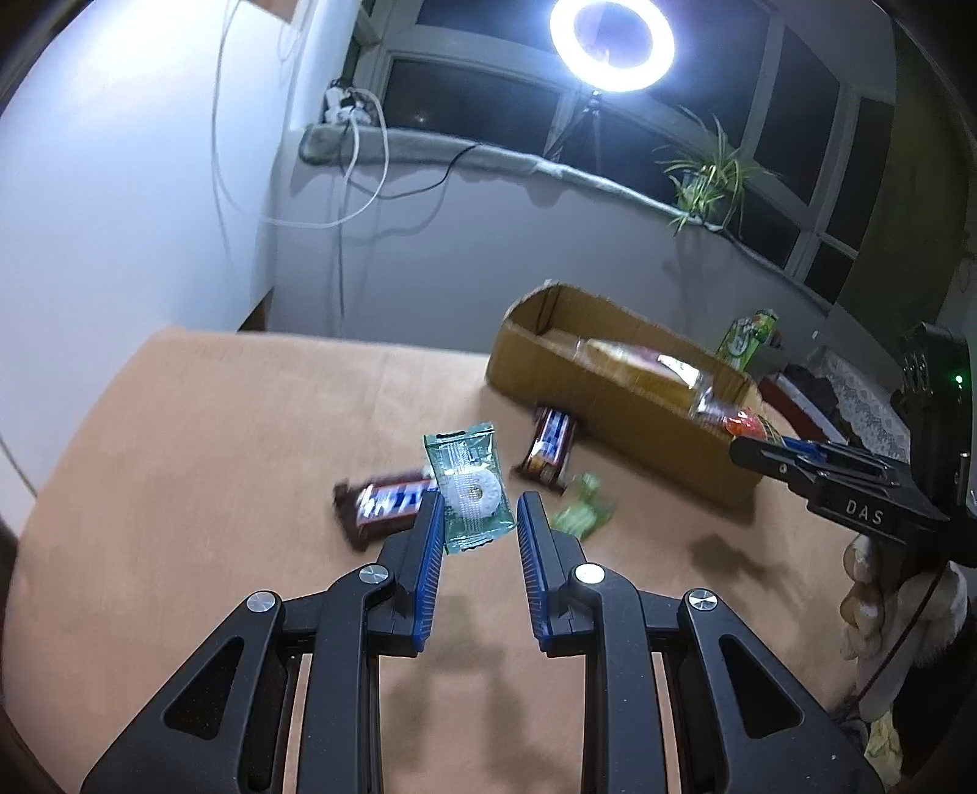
**Question:** An instruction says 'move ___ from the plant to reach the green mint packet near 463,458' in the camera's view. Which word would make it wrong, right or left?
**Answer:** Right.

**Question:** A time-of-flight sensor at the camera times light round trips. Which gives the longer round trip: the plant or the green mint packet near 463,458?
**Answer:** The plant.

**Question:** Suppose the frame were flipped horizontally; would the green mint packet near 463,458 then be leftward of the plant?
**Answer:** No.

**Question:** Suppose a laser rangefinder on the camera measures both. Which reflection returns later, the plant or the green mint packet near 463,458?
**Answer:** The plant.

